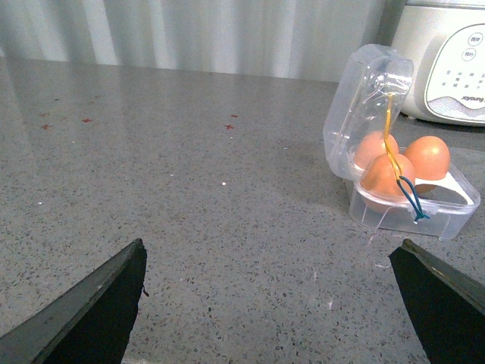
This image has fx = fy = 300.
What side-to-side motion aligns the claw with the egg at (428,153)?
0.165 metres to the right
Determine if the end effector, advanced 0.077 metres along its pointing direction, would still be short of the egg at (428,153). Answer yes or no.
yes
